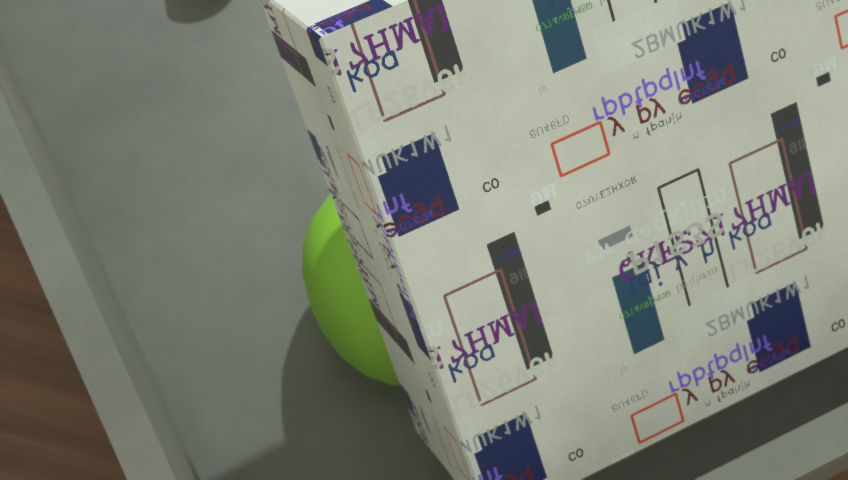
Input: Give me the depth of the spot at pixel (x=375, y=374).
1) 569 mm
2) 5642 mm
3) 2626 mm
4) 1223 mm
Output: 1)
Input: How far is the spot at pixel (x=725, y=5) from me, looking through this camera?
1) 1986 mm
2) 232 mm
3) 971 mm
4) 474 mm
Output: 4)
Input: Along the viewing direction, how far away is the spot at pixel (x=284, y=385)?
1) 1302 mm
2) 287 mm
3) 135 mm
4) 611 mm
Output: 4)
Input: is the camera less than 200 mm away from the spot at pixel (x=507, y=331)
1) No
2) Yes
Output: 1)
Input: Depth-wise, the spot at pixel (x=167, y=83) or the spot at pixel (x=567, y=393): which comes first?
1) the spot at pixel (x=567, y=393)
2) the spot at pixel (x=167, y=83)
Output: 1)
